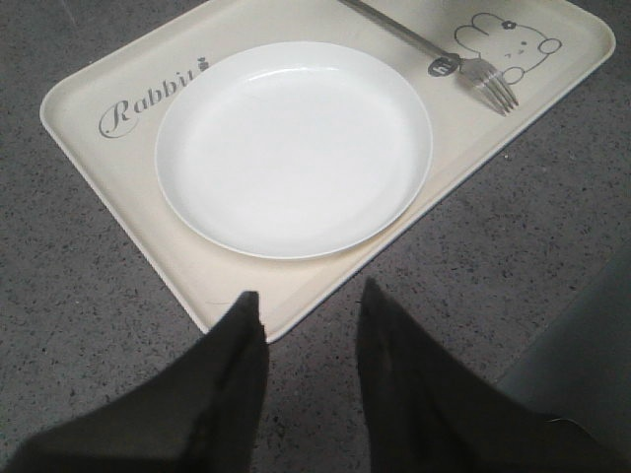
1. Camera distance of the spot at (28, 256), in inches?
Close to 12.2 inches.
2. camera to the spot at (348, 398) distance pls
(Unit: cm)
Depth: 25.5 centimeters.
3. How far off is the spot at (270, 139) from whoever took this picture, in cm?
34.6 centimeters from the camera.
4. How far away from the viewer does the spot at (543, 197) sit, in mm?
I'd estimate 314 millimeters.
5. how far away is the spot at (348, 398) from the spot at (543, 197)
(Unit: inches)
They're about 7.0 inches apart.
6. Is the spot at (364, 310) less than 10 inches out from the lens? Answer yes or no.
yes
